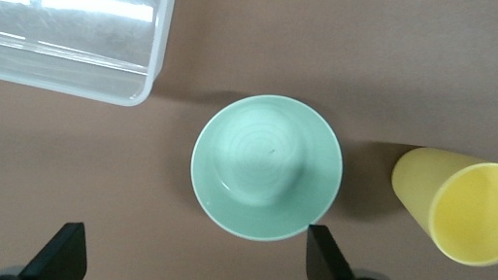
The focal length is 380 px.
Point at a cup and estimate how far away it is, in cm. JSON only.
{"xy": [467, 201], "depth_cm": 32.0}
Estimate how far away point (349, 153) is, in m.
0.34
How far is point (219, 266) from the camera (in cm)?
35.9
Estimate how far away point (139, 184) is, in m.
0.35
